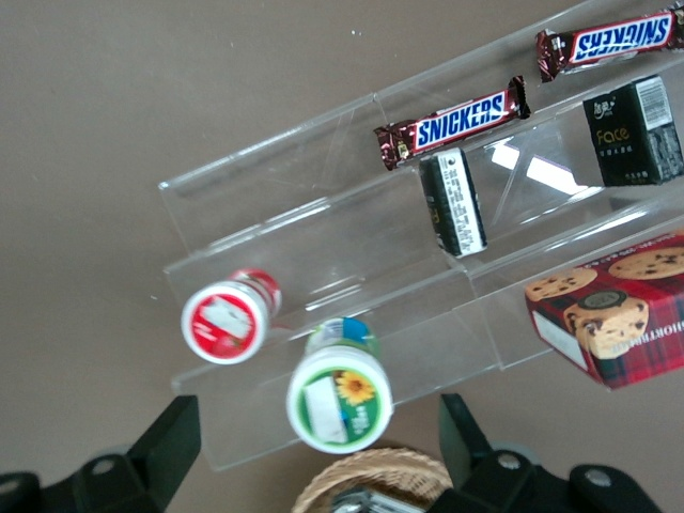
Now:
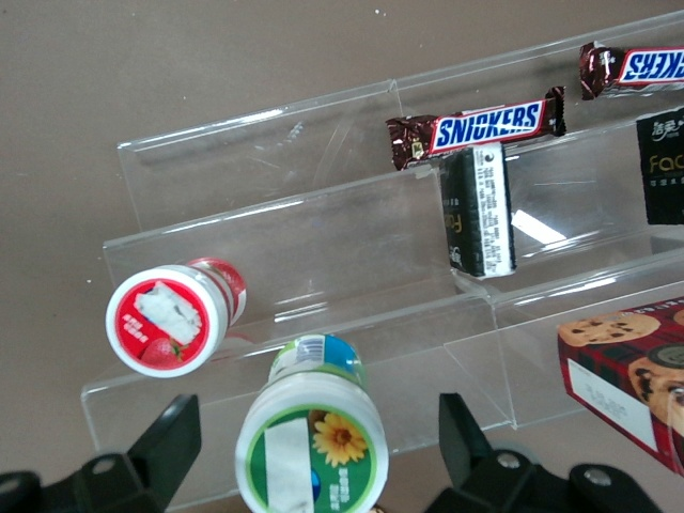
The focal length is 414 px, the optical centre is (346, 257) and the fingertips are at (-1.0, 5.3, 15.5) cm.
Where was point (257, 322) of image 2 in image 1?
[292, 313]
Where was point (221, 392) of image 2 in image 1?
[273, 368]
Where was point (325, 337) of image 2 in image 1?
[343, 319]
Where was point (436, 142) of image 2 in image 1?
[418, 142]
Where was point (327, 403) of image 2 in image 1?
[343, 365]
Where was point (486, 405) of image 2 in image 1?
[478, 355]
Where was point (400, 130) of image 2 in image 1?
[386, 136]
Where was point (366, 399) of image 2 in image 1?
[372, 359]
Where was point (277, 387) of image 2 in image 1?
[309, 359]
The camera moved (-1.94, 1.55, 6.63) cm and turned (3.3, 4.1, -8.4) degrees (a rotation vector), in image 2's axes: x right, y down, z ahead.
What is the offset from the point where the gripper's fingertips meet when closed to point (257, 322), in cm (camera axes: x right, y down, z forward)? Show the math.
In image 1: (292, 313)
Lens distortion: small
With the camera's turn undone = (292, 313) rotated by (-3.3, -4.1, 8.4) degrees = (251, 327)
Disparity in x = 251 − 257 = -6 px, too small to triangulate
Estimated depth ≈ 37.1 cm
Right of the camera = (x − centre x) × depth ÷ focal length = (257 − 346) × 37.1 ÷ 414 = -8.0 cm
Down from the camera = (y − centre y) × depth ÷ focal length = (322 − 257) × 37.1 ÷ 414 = 5.8 cm
From the fingertips = (right, down, depth) − fingertips = (-8.0, 5.8, 37.1) − (-1.0, 5.3, 15.5) = (-7.0, 0.5, 21.6) cm
Between the fingers? no
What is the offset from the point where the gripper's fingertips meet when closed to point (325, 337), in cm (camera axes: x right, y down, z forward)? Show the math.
In image 1: (343, 319)
Lens distortion: small
With the camera's turn undone = (343, 319) rotated by (-3.3, -4.1, 8.4) degrees = (302, 341)
Disparity in x = 302 − 325 = -23 px
Pixels from centre = 302 − 346 = -44 px
Depth = (focal length × move right − pixels from centre × move ahead) ÷ disparity = (414 × (-1.94) − (-44) × 6.63) ÷ (-23) = (-803.16 − (-291.72)) ÷ (-23) = -511.44 ÷ (-23) = 22.2 cm
Right of the camera = (x − centre x) × depth ÷ focal length = (325 − 346) × 22.2 ÷ 414 = -1.1 cm
Down from the camera = (y − centre y) × depth ÷ focal length = (337 − 257) × 22.2 ÷ 414 = 4.3 cm
From the fingertips = (right, down, depth) − fingertips = (-1.1, 4.3, 22.2) − (-1.0, 5.3, 15.5) = (-0.1, -1.0, 6.7) cm
Between the fingers? no
